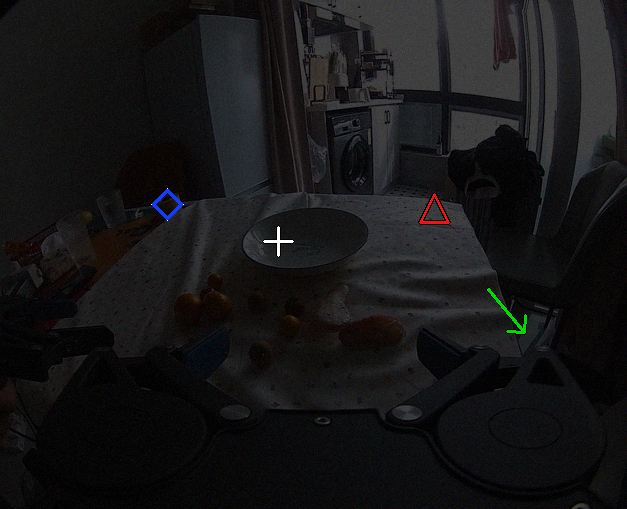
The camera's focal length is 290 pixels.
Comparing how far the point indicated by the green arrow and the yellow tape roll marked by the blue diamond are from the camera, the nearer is the yellow tape roll marked by the blue diamond.
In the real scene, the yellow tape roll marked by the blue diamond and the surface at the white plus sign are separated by 39.7 cm, point to point.
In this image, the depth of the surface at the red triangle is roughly 63.2 cm.
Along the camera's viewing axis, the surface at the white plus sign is 52.8 cm out.
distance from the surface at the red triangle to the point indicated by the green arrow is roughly 116.3 cm
